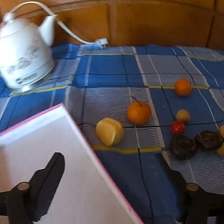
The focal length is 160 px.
What distance separates the orange seen at (138, 112) from the camera? Roughly is fine. 25 centimetres
How much jaw opening does the orange seen at (138, 112) require? Roughly is fine. 4 centimetres
how far the small red fruit seen at (178, 127) from the orange seen at (138, 112)
Roughly is fine. 7 centimetres
